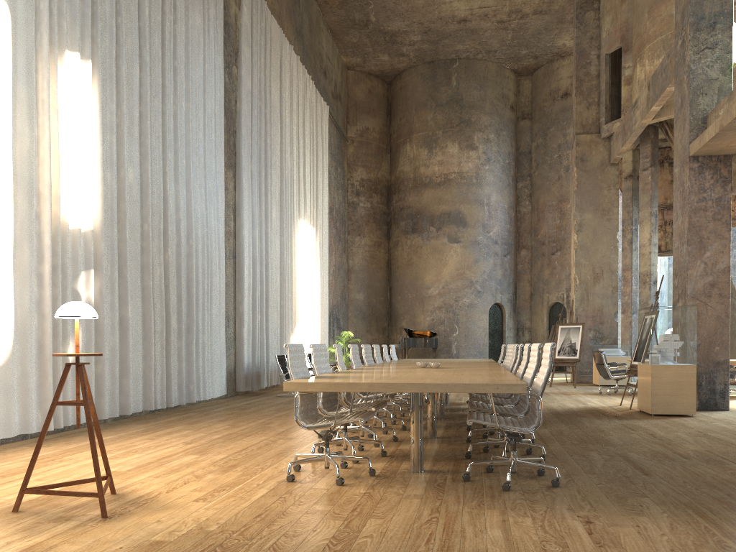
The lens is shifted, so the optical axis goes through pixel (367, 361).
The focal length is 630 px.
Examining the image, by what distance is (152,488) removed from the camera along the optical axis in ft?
14.6

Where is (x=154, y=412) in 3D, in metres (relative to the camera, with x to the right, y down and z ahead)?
(-3.23, 0.77, 9.59)

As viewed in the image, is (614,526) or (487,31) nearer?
(614,526)

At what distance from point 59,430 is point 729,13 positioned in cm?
1100

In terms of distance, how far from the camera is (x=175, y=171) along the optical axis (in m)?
9.93

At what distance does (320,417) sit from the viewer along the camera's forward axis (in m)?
5.03

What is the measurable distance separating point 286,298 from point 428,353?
9362mm

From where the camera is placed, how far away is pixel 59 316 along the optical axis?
3.80m

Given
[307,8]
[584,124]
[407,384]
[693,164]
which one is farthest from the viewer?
[307,8]

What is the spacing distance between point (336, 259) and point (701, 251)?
1421 centimetres

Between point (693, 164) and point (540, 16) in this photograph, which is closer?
point (693, 164)

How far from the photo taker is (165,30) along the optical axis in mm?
9527

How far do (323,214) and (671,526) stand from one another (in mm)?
17350

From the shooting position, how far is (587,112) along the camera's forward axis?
1647 cm

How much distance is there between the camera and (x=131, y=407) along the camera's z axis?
8495 mm

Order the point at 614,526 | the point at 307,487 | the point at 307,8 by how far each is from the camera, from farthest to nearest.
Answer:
the point at 307,8
the point at 307,487
the point at 614,526

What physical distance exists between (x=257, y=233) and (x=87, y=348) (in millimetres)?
6464

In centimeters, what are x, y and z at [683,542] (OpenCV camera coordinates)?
(160, 92, 321)

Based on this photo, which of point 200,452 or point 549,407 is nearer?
point 200,452

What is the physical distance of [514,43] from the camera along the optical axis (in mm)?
22087

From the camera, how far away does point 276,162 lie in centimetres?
1494

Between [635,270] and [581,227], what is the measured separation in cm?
218

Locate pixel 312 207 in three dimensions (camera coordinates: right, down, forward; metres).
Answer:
(-1.61, -4.45, 18.26)
